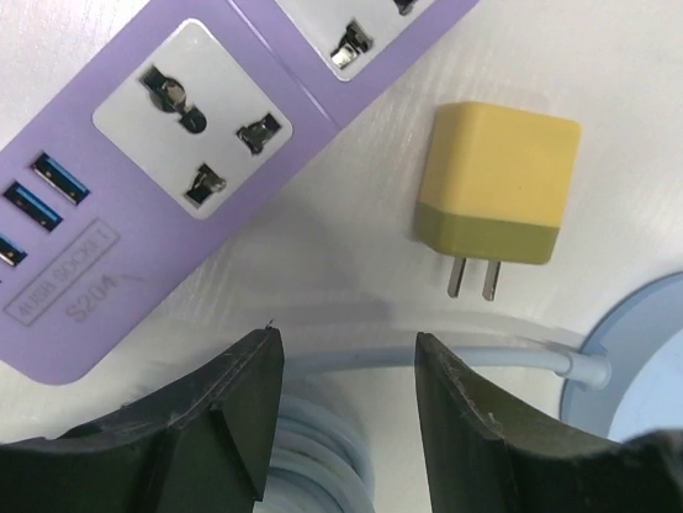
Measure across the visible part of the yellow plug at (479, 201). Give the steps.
Real size ≈ 4.4 cm
Endpoints: (420, 188), (561, 219)
Apparent size = sqrt((561 - 420)^2 + (219 - 188)^2) = 144 px
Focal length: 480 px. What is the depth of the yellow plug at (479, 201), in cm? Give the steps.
Depth = focal length * real size / apparent size = 480 * 4.4 / 144 = 14.7 cm
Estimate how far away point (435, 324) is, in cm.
18.1
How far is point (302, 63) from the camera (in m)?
0.114
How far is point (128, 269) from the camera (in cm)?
12.2
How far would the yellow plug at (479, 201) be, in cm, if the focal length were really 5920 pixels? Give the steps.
Depth = focal length * real size / apparent size = 5920 * 4.4 / 144 = 180.9 cm
